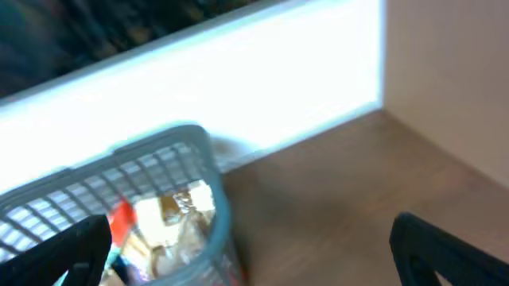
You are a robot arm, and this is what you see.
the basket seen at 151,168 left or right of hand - left
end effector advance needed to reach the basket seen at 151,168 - 35.9 centimetres
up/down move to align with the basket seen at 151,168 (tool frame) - down: 18.2 centimetres
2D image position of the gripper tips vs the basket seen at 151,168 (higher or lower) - lower
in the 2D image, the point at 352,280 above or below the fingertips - below
